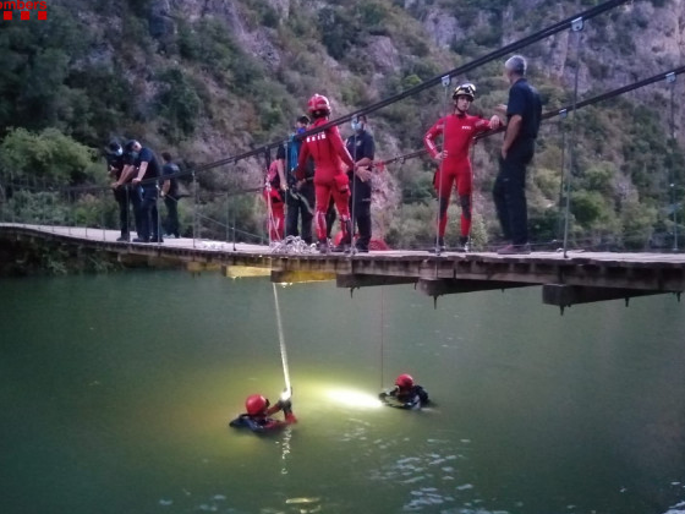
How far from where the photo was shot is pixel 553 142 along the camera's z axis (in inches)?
1392

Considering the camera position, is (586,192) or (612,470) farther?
(586,192)

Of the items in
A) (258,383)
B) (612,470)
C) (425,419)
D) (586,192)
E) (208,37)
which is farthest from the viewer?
(208,37)

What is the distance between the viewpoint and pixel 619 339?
14.3 m

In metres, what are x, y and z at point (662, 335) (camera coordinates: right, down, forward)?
(6.37, 1.57, 14.88)

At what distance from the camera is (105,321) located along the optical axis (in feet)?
48.0

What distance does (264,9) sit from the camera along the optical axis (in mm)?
36421

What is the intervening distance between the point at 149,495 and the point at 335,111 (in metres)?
30.2

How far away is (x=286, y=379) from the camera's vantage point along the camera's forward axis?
30.8ft

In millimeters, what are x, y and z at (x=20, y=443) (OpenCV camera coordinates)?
(-3212, 1860, 7501)

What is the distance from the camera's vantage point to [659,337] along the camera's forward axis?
48.3 feet

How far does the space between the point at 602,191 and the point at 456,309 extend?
4.56 meters

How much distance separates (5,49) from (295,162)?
17.0 m

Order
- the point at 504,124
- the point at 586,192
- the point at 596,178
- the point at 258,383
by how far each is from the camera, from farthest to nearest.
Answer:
the point at 596,178 → the point at 586,192 → the point at 258,383 → the point at 504,124

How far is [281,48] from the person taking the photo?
3613 centimetres

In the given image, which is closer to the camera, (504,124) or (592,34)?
(504,124)

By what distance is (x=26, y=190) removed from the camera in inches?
787

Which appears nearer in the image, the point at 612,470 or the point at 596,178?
the point at 612,470

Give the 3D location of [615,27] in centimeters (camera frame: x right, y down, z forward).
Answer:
(1983, -1663, 5465)

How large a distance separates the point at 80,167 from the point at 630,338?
50.0ft

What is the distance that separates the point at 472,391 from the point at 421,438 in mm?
2364

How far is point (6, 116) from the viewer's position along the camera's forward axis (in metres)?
21.5

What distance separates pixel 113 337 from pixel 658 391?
29.2 feet
